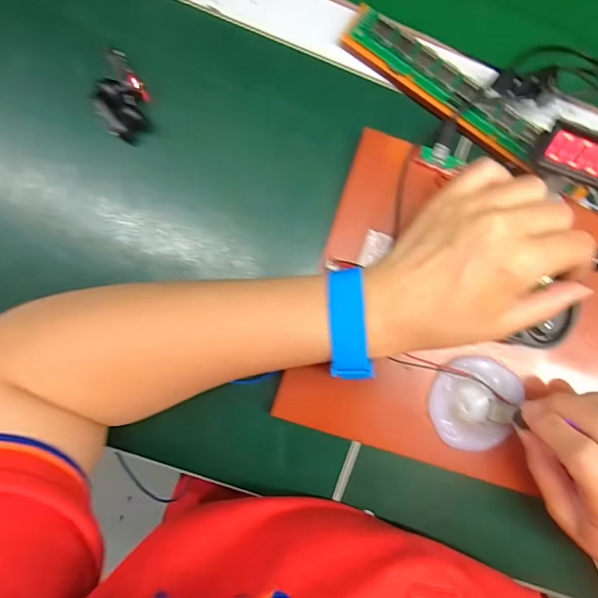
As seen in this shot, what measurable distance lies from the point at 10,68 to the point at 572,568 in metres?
0.51

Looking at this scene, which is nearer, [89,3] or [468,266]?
[468,266]

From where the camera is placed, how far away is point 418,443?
0.29 meters

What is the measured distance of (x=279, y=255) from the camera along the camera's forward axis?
31.9 cm

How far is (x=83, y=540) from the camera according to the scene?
0.21 m

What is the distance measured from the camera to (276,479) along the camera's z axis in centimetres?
30.1

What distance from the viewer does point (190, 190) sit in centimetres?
33.1

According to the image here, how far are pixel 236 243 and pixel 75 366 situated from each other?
127mm

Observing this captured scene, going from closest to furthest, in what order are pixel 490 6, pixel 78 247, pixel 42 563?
pixel 42 563, pixel 78 247, pixel 490 6

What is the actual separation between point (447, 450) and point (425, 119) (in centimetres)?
23.1

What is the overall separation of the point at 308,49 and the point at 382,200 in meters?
0.12

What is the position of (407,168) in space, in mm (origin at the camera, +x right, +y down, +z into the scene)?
(75, -87, 300)

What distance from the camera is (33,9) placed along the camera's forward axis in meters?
0.33

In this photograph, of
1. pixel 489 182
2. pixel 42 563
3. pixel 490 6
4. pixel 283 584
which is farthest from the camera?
pixel 490 6

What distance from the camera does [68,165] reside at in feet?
1.08

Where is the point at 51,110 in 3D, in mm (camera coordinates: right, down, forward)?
(-157, -122, 331)

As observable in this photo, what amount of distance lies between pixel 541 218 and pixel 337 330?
0.400 ft

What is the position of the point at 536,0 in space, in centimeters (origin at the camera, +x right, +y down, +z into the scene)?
(25.3, -31.6, 45.7)

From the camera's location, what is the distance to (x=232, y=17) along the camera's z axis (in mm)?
329

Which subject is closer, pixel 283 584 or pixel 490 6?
pixel 283 584

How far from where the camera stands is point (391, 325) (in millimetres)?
235

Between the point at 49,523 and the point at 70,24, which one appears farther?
the point at 70,24

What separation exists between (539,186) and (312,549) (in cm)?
23.4
